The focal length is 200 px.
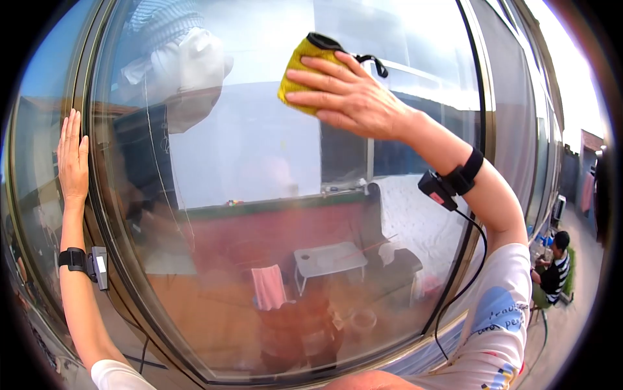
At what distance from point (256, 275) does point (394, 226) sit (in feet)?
3.959

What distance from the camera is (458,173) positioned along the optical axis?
0.635 ft

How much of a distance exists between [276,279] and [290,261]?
39.9 cm

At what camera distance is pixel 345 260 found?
1617 millimetres

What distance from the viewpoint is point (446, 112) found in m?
1.858

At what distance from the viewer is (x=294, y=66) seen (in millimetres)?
211

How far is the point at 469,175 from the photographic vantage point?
7.21 inches

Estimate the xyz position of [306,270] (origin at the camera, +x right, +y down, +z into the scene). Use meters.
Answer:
(0.010, 0.621, 1.621)

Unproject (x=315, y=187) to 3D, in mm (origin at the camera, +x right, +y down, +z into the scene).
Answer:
(76, -78, 1628)

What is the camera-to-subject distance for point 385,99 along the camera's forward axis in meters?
0.219

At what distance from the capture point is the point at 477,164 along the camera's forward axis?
17.8cm

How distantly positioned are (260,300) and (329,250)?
70.3cm

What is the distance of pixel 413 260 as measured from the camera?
1.222 m

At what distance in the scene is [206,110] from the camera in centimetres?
40.7

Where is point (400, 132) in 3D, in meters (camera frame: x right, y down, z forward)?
(0.117, -0.080, 0.219)

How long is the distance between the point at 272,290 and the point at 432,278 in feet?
4.216

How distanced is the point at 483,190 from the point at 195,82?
49.7 centimetres

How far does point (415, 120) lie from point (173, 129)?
0.522 meters
